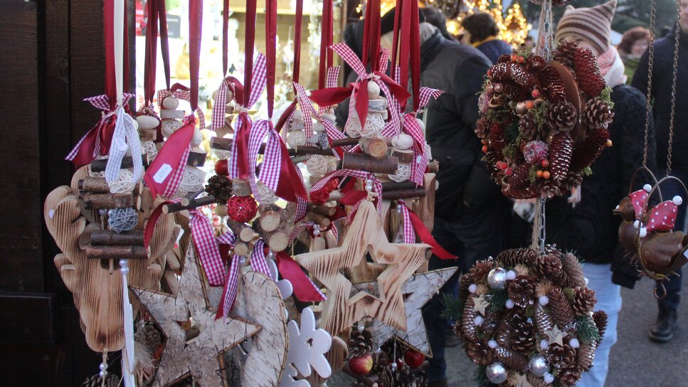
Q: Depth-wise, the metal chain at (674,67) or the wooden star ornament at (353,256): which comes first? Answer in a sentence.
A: Of the two, the metal chain at (674,67) and the wooden star ornament at (353,256), the one nearest the camera is the wooden star ornament.
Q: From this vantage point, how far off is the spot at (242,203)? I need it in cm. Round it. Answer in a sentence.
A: In this image, the depth of the spot at (242,203) is roughly 81 cm.
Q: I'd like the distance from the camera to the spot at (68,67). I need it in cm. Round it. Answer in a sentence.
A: The z-distance from the camera to the spot at (68,67) is 103 cm.
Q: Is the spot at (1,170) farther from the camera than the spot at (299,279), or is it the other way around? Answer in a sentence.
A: Between the spot at (1,170) and the spot at (299,279), the greater distance from the camera belongs to the spot at (1,170).
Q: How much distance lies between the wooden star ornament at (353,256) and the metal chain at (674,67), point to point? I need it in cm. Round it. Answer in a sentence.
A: The metal chain at (674,67) lies at a distance from the wooden star ornament at (353,256) of about 51 cm.
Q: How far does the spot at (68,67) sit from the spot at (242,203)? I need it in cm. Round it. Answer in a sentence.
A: The real-world distance between the spot at (242,203) and the spot at (68,67) is approximately 42 cm.
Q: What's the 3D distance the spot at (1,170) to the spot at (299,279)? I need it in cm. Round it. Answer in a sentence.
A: The 3D distance between the spot at (1,170) and the spot at (299,279) comes to 53 cm.
